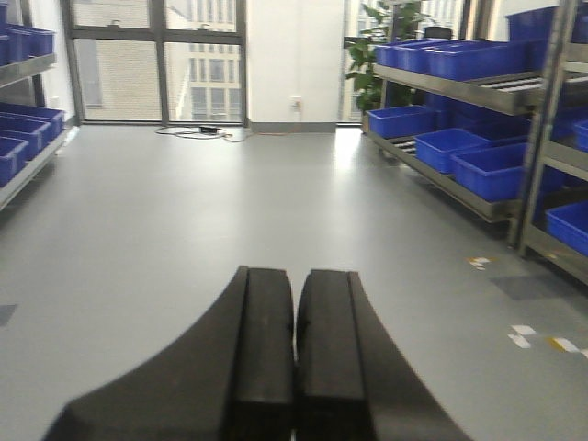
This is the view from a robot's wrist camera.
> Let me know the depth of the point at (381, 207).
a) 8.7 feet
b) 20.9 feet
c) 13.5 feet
a
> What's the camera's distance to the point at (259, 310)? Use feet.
0.3 feet
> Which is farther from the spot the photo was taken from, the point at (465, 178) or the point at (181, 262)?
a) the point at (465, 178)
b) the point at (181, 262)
a
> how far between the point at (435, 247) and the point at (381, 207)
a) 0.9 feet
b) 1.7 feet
b
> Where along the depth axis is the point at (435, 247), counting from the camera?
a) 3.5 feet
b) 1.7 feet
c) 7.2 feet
c
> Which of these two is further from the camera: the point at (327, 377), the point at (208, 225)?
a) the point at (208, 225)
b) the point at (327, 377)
a
